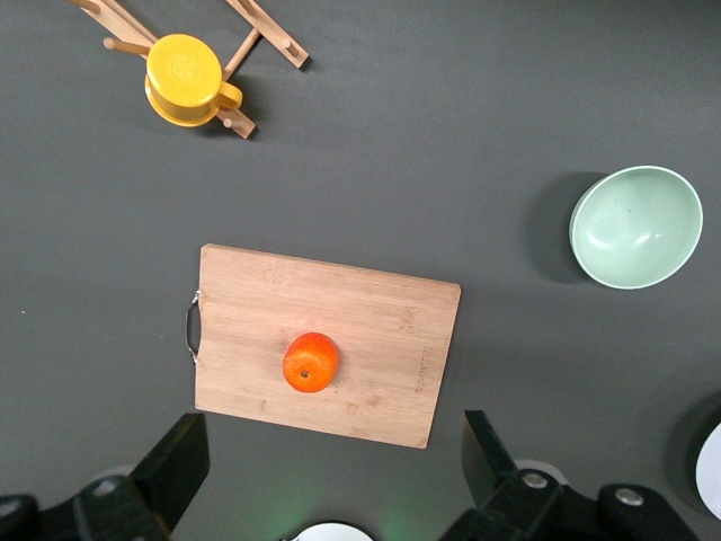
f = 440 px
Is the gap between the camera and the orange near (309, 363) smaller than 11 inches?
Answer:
no
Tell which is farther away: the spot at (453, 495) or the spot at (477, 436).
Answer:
the spot at (453, 495)
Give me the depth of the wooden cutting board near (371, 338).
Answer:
22.4 inches
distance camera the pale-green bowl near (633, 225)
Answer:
20.1 inches
